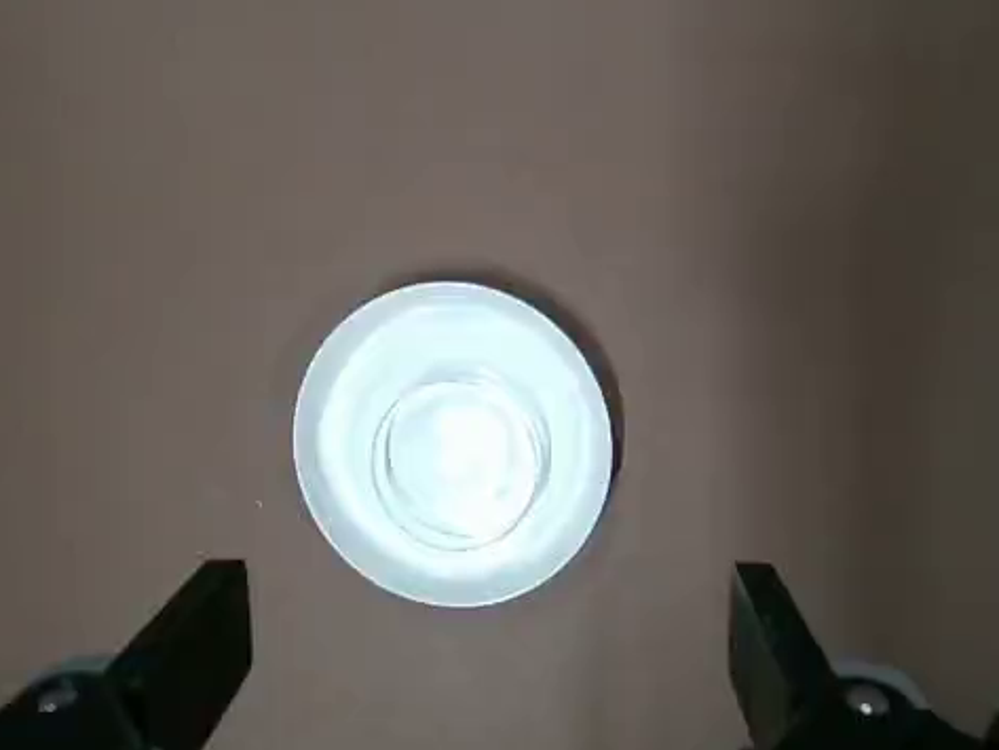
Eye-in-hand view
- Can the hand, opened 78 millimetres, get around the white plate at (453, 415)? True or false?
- false
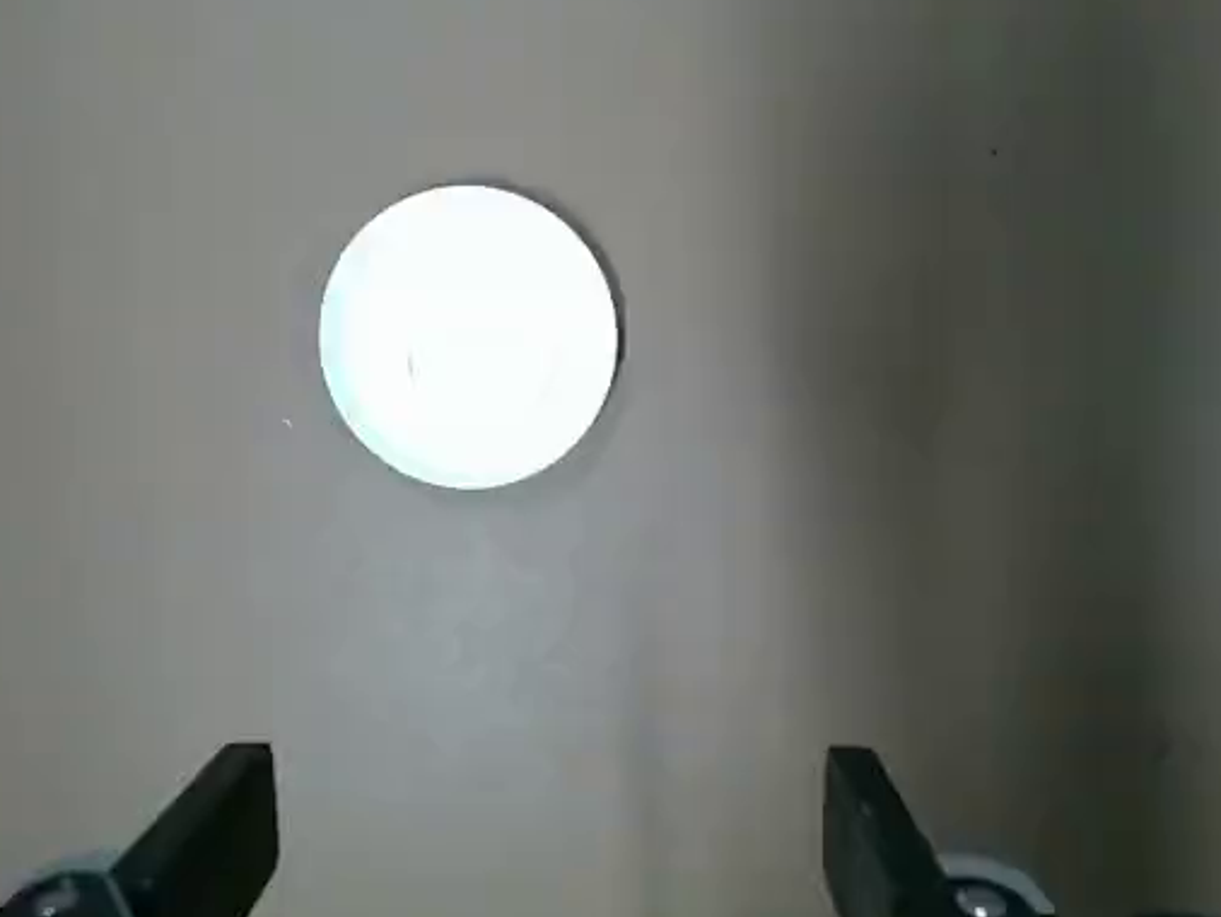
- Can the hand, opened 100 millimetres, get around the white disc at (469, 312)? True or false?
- false
